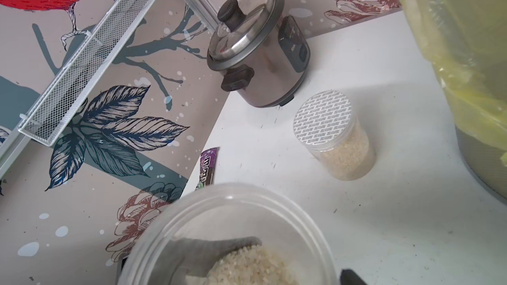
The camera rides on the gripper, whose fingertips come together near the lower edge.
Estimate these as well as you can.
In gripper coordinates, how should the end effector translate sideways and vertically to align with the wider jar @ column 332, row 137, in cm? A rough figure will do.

11 centimeters to the right, then 3 centimeters down.

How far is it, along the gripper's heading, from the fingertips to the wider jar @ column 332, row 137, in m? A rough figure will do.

0.21 meters.

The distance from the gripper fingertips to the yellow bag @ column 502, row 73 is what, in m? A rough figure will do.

0.18 meters.

